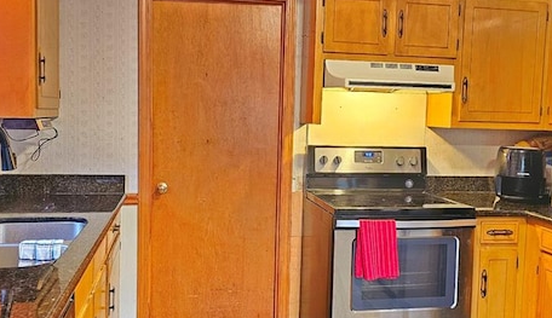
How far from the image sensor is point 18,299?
4.22 ft

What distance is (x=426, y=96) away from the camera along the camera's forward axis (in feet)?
10.8

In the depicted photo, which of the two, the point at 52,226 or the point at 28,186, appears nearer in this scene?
the point at 52,226

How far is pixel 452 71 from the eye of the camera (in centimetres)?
294

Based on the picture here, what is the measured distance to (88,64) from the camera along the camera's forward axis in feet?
9.40

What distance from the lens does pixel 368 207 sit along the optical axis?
8.72 feet

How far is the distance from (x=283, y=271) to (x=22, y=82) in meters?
1.83

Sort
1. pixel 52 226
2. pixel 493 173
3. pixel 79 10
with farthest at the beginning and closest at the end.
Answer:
pixel 493 173, pixel 79 10, pixel 52 226

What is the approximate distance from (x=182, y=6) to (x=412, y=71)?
1.37 m

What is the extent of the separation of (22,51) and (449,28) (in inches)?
87.8

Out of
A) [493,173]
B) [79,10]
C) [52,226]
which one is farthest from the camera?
[493,173]

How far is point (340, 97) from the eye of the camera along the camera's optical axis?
3176mm

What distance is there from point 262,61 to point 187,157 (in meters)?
0.74

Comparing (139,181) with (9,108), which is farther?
(139,181)

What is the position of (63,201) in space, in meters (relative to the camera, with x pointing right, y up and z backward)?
(-1.08, -0.22, -2.64)

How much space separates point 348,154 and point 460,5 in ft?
3.51

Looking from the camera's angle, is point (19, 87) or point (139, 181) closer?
point (19, 87)

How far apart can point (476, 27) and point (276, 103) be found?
4.05 feet

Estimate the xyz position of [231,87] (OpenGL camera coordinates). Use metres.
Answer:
(-0.27, 0.43, -3.12)

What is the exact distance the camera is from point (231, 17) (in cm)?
308

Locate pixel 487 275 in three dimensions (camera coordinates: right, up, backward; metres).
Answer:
(1.14, -0.63, -2.84)

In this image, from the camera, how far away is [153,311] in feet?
10.4

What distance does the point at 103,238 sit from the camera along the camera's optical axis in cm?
205
